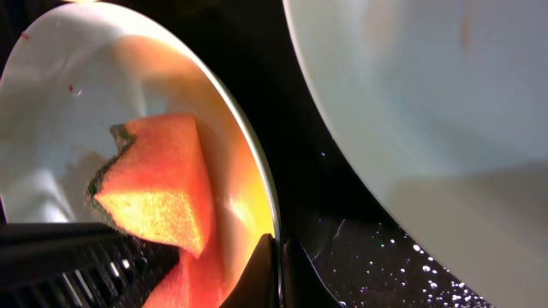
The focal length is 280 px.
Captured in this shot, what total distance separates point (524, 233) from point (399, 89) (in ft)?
0.168

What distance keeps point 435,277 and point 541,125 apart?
0.183 ft

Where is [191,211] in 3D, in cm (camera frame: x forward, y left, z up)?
(11.0, 3.2, -2.3)

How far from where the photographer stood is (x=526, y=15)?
0.064 meters

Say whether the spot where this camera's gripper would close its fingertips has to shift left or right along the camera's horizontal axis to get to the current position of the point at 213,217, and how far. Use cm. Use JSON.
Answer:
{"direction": "left", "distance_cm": 2.5}

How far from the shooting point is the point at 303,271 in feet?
0.218

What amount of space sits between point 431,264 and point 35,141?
20.3 centimetres

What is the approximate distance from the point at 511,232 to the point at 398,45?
2.37 inches

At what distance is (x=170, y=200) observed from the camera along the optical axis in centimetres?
11.0

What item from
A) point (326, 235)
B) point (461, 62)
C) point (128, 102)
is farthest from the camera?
point (128, 102)

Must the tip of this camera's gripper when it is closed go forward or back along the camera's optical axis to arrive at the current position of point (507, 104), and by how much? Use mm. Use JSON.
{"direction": "back", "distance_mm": 25}

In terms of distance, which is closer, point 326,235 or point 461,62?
point 461,62

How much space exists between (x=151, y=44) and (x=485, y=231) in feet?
0.445

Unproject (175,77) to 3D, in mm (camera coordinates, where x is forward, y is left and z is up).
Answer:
(118, 41, 32)

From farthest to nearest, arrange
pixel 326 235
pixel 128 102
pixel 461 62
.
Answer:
pixel 128 102 > pixel 326 235 > pixel 461 62

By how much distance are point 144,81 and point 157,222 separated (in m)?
0.064

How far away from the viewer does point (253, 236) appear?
11.2cm

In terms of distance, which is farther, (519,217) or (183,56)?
(183,56)

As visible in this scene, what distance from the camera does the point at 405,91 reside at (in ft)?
0.264

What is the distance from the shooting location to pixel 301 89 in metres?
0.097

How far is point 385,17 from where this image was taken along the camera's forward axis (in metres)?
0.078

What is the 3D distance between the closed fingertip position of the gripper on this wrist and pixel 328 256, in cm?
2.9

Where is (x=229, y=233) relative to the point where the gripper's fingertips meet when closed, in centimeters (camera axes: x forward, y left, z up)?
(2.3, 1.8, 0.1)

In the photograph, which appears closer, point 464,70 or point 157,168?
point 464,70

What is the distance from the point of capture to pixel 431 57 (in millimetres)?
75

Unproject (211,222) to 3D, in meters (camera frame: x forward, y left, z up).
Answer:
(0.118, 0.025, -0.029)

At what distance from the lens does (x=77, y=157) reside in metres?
0.160
